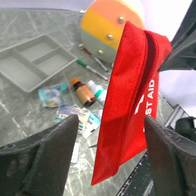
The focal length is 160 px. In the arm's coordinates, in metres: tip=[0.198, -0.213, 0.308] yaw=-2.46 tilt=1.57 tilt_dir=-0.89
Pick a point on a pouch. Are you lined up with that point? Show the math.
Pouch: pixel (130, 94)
Spot straight below the gripper: (104, 131)
Gap right in the picture ≈ 0.005 m
Gap up in the picture ≈ 0.025 m
Picture right, in the arm's axes = (cos(yaw), sin(yaw)) = (cos(-2.46), sin(-2.46)) = (-0.777, -0.630)
Picture up, in the arm's axes = (-sin(yaw), cos(yaw)) = (0.630, -0.777)
Move = gap right × picture right + gap up × picture up = 0.005 × (-0.777, -0.630) + 0.025 × (0.630, -0.777) = (0.012, -0.023) m
New position = tip + move = (0.198, -0.213) + (0.012, -0.023) = (0.210, -0.236) m
Distance to move = √(0.012² + (-0.023)²) = 0.026 m
Lined up (within 0.02 m)? 0.026 ≥ 0.02, so no
